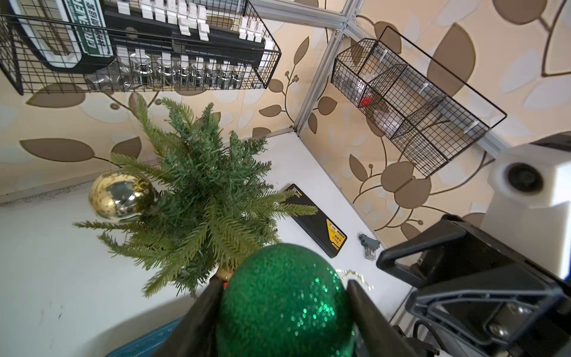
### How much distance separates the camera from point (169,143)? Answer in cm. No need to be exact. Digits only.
26

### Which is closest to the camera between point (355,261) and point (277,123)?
point (355,261)

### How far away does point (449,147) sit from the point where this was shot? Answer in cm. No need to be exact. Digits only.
50

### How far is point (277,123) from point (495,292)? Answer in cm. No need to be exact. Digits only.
80

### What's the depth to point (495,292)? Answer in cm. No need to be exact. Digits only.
13

